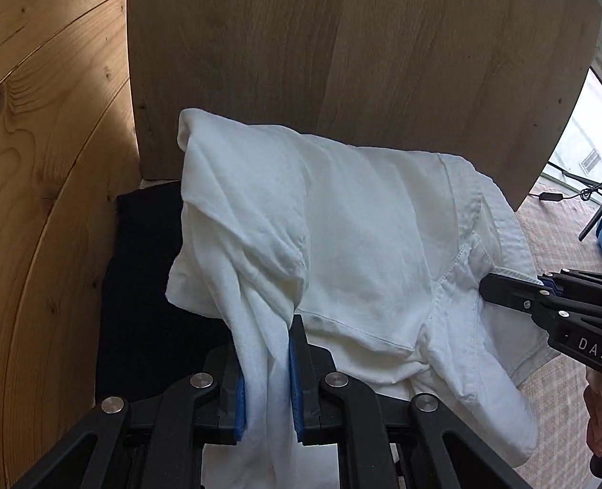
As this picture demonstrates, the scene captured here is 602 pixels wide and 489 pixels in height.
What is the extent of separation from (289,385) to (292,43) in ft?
0.71

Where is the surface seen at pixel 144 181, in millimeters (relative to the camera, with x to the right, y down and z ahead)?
(-151, -62, 252)

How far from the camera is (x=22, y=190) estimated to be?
0.322 ft

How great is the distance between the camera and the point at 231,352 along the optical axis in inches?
3.61

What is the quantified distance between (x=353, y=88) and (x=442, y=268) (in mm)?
156

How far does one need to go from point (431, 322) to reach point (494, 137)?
0.787ft

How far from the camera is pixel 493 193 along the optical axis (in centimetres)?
18.8

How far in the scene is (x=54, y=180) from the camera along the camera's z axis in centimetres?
12.5

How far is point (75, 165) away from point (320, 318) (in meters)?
0.18

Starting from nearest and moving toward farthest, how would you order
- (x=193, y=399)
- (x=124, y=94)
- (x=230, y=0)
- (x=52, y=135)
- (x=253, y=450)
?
(x=193, y=399) → (x=253, y=450) → (x=52, y=135) → (x=230, y=0) → (x=124, y=94)

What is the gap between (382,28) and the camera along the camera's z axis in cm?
17.6

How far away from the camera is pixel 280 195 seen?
0.12 metres

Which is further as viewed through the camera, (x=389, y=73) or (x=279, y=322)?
(x=389, y=73)

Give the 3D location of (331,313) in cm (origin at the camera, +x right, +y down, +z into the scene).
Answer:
(1.5, 3.3, 14.0)

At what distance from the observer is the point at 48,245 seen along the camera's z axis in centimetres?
12.2

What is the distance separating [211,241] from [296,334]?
45mm

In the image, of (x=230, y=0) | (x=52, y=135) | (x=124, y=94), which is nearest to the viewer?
(x=52, y=135)

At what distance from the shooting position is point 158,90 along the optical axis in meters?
0.19

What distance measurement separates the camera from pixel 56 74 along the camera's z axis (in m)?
0.11

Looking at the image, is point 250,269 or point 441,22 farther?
point 441,22

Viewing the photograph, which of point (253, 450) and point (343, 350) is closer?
point (253, 450)

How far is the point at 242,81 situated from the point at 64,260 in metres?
0.18

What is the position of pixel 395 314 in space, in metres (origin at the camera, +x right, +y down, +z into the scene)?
(0.052, 0.038, 0.151)
